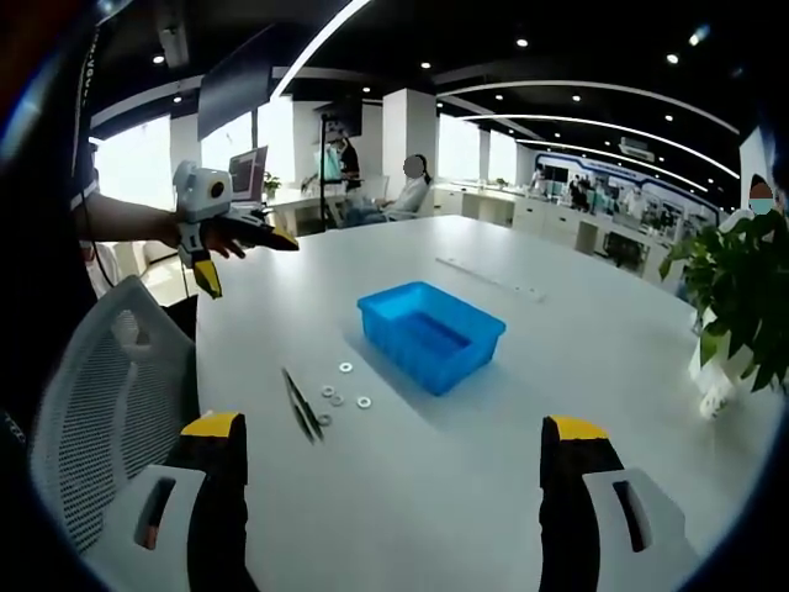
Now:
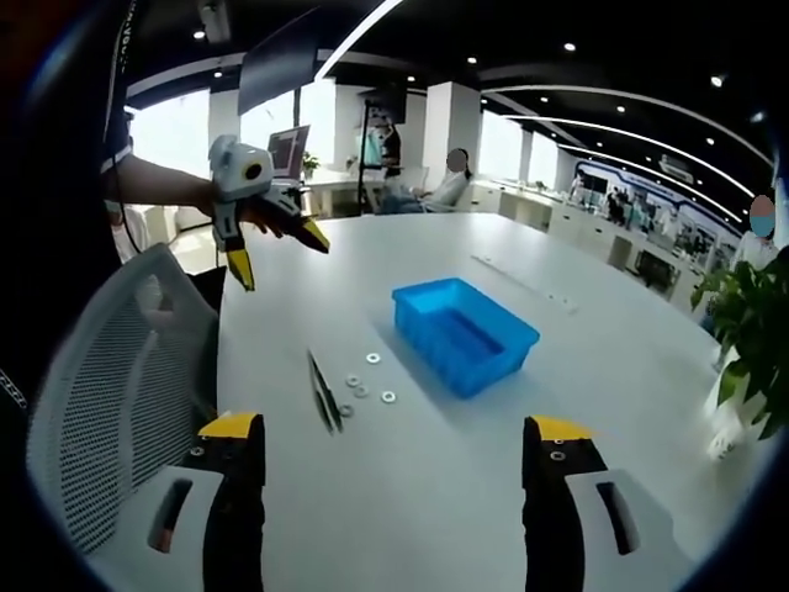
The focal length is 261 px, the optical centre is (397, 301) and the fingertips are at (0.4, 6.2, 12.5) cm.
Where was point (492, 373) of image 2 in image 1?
[463, 367]
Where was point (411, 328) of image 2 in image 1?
[379, 335]
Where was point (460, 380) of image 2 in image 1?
[432, 378]
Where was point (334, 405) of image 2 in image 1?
[312, 416]
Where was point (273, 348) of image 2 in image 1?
[249, 368]
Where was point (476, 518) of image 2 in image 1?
[462, 509]
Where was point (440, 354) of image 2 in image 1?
[410, 356]
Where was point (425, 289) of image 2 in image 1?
[390, 295]
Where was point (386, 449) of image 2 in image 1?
[366, 452]
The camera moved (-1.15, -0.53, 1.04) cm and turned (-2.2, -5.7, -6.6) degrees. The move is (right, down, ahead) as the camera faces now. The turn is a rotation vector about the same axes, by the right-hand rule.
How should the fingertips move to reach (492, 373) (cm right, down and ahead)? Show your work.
Same point in image 1: (463, 367)
Lens distortion: too large to triangulate
Depth by eye ≈ 25.5 cm
Right of the camera ≈ 10.0 cm
Down from the camera ≈ 7.5 cm
Offset = (right, down, depth) − fingertips = (10.0, 7.5, 25.5) − (0.4, 6.2, 12.5) = (9.6, 1.3, 13.0) cm
Between the fingers? no
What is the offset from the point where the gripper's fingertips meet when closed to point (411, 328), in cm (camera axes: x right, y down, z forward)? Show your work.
Same point in image 1: (379, 335)
Lens distortion: small
Corrected for the turn = (379, 335) rotated by (2.2, 5.7, 6.6) degrees = (402, 324)
Parallax in x = 402 − 411 = -9 px, too small to triangulate
Depth by eye ≈ 32.4 cm
Right of the camera = (x − centre x) × depth / focal length = (411 − 397) × 32.4 / 261 = 1.7 cm
Down from the camera = (y − centre y) × depth / focal length = (328 − 301) × 32.4 / 261 = 3.4 cm
Offset = (right, down, depth) − fingertips = (1.7, 3.4, 32.4) − (0.4, 6.2, 12.5) = (1.3, -2.8, 19.9) cm
Between the fingers? no
